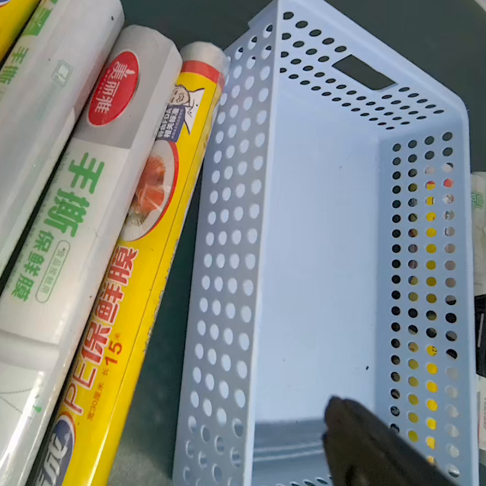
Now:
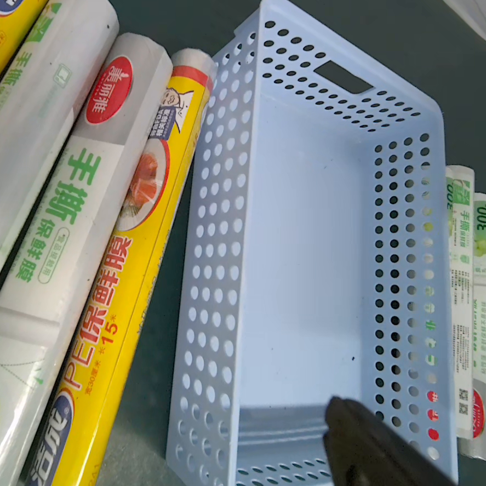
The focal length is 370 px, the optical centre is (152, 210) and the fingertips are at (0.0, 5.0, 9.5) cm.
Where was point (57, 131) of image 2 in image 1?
[57, 134]
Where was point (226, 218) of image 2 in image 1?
[239, 227]
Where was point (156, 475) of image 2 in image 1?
out of view
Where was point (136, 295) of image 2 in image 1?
[142, 311]
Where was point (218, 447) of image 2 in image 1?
[230, 475]
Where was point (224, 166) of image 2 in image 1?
[237, 170]
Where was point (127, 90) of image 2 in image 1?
[133, 88]
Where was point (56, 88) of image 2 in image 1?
[55, 87]
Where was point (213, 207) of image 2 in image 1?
[224, 214]
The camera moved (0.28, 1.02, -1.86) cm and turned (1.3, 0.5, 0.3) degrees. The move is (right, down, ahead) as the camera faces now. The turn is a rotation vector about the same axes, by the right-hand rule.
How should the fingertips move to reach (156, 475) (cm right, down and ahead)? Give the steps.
Match in image 1: out of view, so can't triangulate
Estimated depth: about 27.3 cm
Right of the camera: about 0.4 cm
Down from the camera: about 18.3 cm
Offset = (right, down, depth) - fingertips = (0.4, 18.3, 27.3) - (0.0, 5.0, 9.5) = (0.4, 13.3, 17.8) cm
If I closed now, would that point be between the fingertips? no
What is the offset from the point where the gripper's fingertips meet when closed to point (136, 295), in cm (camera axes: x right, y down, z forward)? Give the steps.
Match in image 1: (142, 311)
Lens distortion: small
Corrected for the turn = (142, 311) rotated by (-1.3, -0.5, -0.3) degrees = (139, 320)
Parallax in y = 320 - 295 = 25 px
Pixels from centre = 320 - 210 = 110 px
Depth = (focal length * move down - pixels from centre * move ahead) / parallax = (370 * 1.02 - 110 * (-1.86)) / 25 = (377.4 - (-204.6)) / 25 = 582 / 25 = 23.3 cm
Right of the camera: about -1.0 cm
Down from the camera: about 5.0 cm
Offset = (right, down, depth) - fingertips = (-1.0, 5.0, 23.3) - (0.0, 5.0, 9.5) = (-1.0, 0.0, 13.8) cm
If I closed now, would that point be between the fingertips? no
